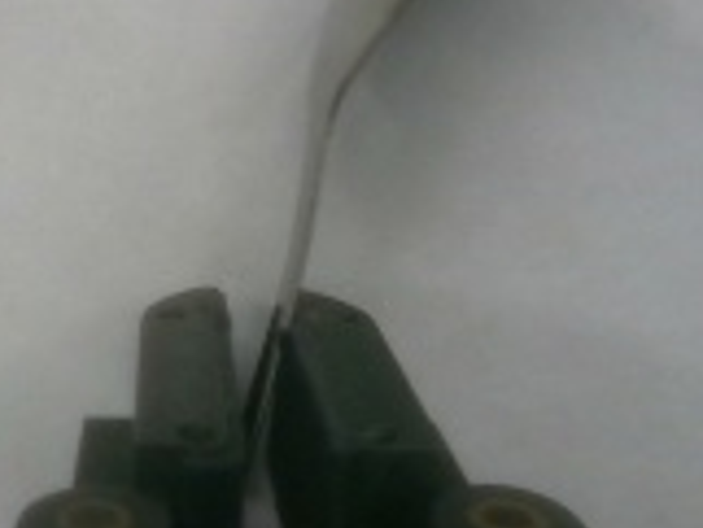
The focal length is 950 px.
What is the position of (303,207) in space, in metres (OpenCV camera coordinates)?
(-0.006, -0.007, 0.115)

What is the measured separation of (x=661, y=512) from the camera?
4.56 inches

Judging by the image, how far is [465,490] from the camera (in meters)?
0.073

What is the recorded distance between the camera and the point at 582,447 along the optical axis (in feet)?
0.379

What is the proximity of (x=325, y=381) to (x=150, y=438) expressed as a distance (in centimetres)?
1.6

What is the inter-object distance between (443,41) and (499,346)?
0.122 ft

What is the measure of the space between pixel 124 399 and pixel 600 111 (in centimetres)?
6.6

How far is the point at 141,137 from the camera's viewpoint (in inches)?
4.49

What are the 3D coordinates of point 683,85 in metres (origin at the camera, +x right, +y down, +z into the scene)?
(0.038, -0.021, 0.122)

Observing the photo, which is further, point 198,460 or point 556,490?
point 556,490

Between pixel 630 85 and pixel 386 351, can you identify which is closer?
pixel 386 351

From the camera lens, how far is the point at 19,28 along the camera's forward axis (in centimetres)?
11.4

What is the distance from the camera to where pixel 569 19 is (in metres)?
0.121

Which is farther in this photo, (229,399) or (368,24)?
(368,24)

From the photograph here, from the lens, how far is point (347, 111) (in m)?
0.117

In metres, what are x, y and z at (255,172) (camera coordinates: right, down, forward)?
(-0.012, -0.011, 0.115)

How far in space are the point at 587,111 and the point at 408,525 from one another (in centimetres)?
6.5

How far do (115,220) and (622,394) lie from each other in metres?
0.063

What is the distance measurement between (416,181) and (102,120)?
3.9cm

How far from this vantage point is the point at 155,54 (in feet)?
0.379

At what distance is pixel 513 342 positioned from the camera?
0.116 m
